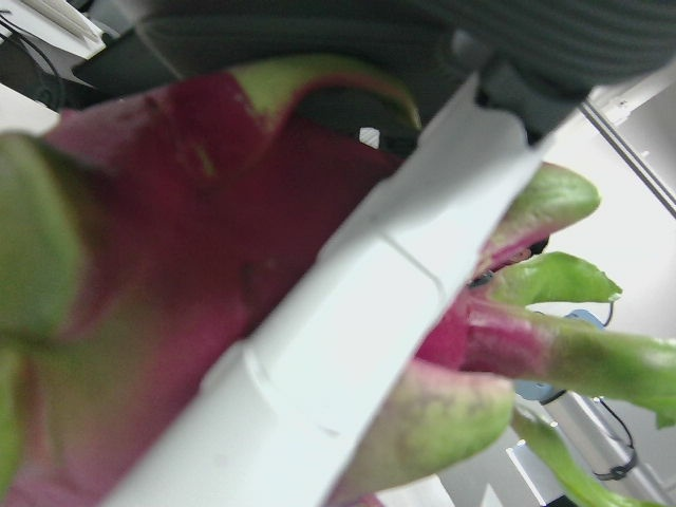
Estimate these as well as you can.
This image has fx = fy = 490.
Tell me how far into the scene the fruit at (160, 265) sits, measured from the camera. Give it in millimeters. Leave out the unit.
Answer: 84
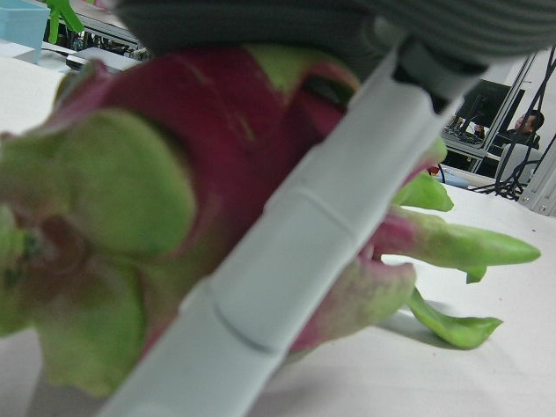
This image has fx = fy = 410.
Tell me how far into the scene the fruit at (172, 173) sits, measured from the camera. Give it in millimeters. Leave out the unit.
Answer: 80
